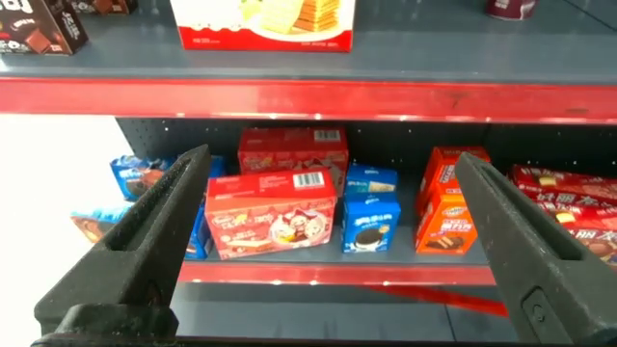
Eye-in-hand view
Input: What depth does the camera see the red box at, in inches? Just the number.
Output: 22.1
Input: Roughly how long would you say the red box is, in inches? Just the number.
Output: 9.0
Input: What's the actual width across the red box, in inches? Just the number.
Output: 6.3
